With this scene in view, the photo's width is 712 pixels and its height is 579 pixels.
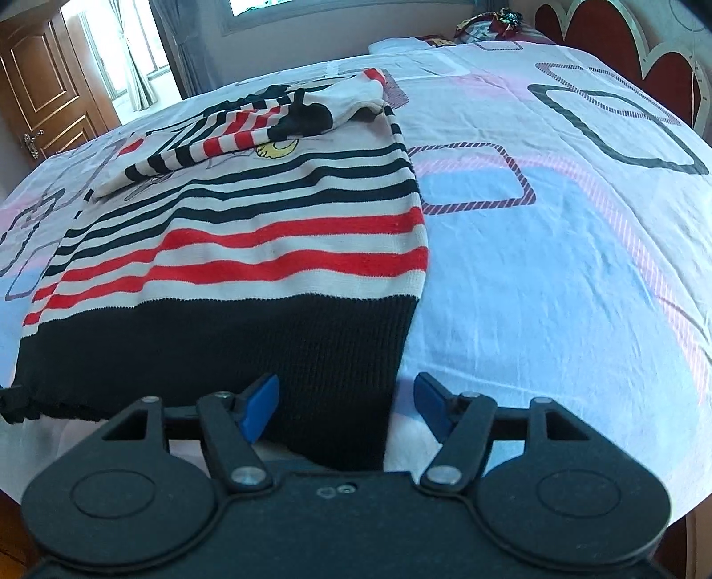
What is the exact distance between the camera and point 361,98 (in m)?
0.329

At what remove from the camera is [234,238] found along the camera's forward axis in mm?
232

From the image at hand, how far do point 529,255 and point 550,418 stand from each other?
5.72 inches

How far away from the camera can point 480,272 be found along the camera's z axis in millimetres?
189

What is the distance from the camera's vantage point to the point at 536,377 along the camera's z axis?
0.145 m

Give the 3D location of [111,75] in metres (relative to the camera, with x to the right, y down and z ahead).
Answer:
(-2.739, -2.667, 2.402)

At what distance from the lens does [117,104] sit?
265.4 cm

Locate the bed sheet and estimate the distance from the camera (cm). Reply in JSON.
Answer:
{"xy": [556, 267], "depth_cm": 18.2}

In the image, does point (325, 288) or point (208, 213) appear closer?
point (325, 288)

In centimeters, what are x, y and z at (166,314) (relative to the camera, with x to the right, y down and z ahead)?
(-12.1, 0.6, 19.9)

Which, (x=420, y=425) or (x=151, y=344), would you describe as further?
(x=151, y=344)

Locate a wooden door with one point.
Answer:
[40, 84]

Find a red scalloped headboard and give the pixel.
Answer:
(623, 40)

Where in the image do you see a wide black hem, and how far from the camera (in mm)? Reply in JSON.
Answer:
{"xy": [232, 351], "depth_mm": 177}

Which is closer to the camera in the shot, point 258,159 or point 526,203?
point 526,203

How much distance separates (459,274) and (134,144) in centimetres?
55.7

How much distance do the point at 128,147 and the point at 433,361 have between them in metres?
0.578

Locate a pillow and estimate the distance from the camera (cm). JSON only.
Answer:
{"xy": [400, 45], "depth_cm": 123.2}

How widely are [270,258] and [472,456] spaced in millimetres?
182

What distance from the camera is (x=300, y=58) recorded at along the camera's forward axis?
1.622 meters

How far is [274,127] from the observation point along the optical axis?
322mm

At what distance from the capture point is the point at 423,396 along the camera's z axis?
0.393 ft
